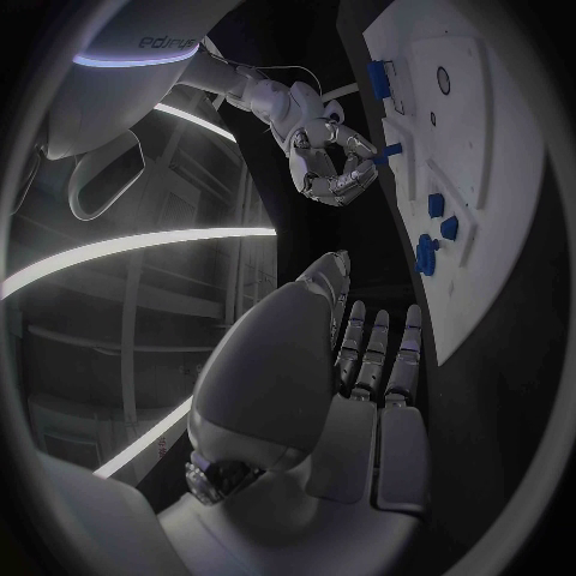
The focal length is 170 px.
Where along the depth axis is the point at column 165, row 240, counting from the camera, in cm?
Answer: 120.7 centimeters
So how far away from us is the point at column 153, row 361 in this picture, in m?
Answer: 1.766 meters
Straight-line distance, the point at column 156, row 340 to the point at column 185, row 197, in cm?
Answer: 176.2 centimeters
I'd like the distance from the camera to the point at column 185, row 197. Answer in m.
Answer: 2.074 meters
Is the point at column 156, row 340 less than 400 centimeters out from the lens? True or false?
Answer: true
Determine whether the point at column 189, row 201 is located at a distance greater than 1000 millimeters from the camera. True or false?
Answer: true
